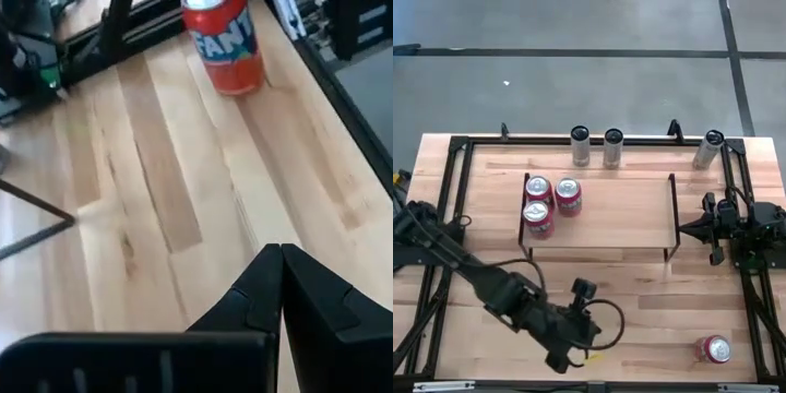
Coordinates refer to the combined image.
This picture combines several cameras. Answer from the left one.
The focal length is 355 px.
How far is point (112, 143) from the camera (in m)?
0.44
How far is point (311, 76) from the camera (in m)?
0.42
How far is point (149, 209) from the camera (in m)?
0.39
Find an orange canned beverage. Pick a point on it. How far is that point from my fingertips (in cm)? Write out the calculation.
Where the fingertips would meet: at (282, 261), depth ≈ 11.0 cm
Orange canned beverage: at (225, 44), depth ≈ 34.7 cm
Forward = object depth − fingertip depth = 34.7 − 11.0 = 23.7 cm
Right of the fingertips ≈ -3.4 cm
Down from the fingertips ≈ -17.2 cm
Distance = √(forward² + right² + down²) = √(23.7² + (-3.4)² + (-17.2)²) = 29.5 cm
